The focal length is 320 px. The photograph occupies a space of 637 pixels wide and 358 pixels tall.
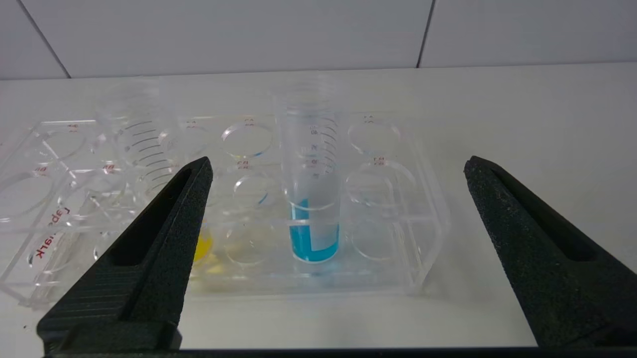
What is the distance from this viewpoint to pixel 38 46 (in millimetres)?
336

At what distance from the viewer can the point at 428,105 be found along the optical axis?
1.076 ft

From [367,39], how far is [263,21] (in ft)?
0.367

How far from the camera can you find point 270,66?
0.364m

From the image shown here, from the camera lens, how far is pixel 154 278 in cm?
7.3

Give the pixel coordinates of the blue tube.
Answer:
(312,198)

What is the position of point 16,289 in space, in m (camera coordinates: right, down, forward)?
(-0.191, 0.072, 0.204)

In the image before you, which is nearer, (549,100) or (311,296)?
(311,296)

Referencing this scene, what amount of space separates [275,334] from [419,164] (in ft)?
0.566

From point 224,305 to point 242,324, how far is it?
0.056 feet

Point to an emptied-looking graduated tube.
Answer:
[134,144]

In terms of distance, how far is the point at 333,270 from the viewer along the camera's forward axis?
212mm

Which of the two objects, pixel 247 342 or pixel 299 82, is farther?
pixel 299 82

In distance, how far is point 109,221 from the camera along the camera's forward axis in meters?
0.233

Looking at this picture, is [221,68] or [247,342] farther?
[221,68]

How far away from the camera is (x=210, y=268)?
0.210 meters

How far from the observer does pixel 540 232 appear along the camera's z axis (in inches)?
3.15

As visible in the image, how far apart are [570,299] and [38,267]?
0.284 m

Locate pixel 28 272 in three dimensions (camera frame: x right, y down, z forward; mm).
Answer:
(-191, 64, 212)
